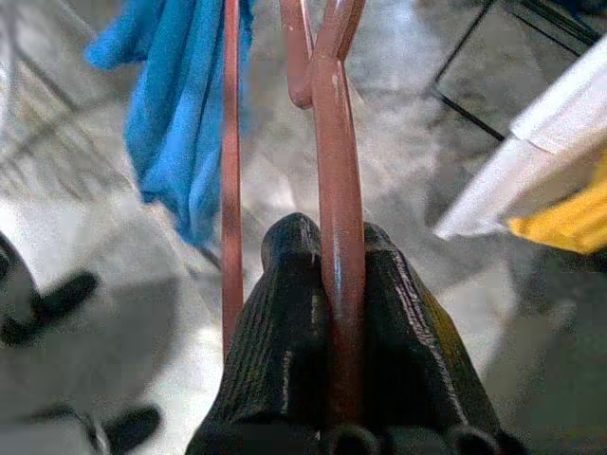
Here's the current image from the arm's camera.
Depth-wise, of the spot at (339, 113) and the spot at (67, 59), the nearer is the spot at (339, 113).
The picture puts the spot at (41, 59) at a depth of 39.7in.
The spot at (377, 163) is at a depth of 42.3in.
